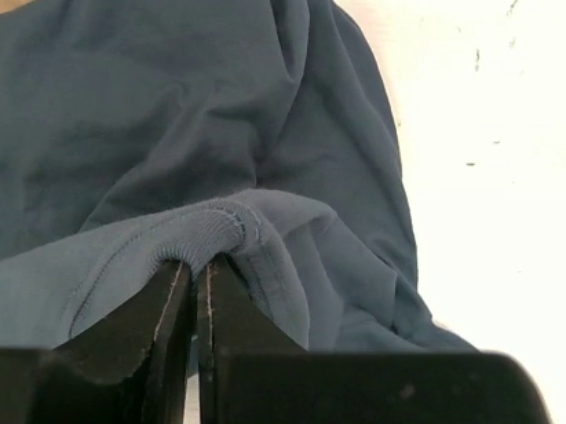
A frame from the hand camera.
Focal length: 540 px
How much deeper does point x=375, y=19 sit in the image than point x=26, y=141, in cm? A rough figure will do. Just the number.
5
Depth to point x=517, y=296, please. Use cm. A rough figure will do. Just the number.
36
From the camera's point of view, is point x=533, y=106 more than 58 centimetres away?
No.
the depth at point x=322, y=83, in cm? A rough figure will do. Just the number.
34
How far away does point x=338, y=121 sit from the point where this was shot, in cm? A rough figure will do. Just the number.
34
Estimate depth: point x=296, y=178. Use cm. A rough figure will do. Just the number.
34
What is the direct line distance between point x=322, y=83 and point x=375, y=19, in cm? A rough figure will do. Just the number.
7
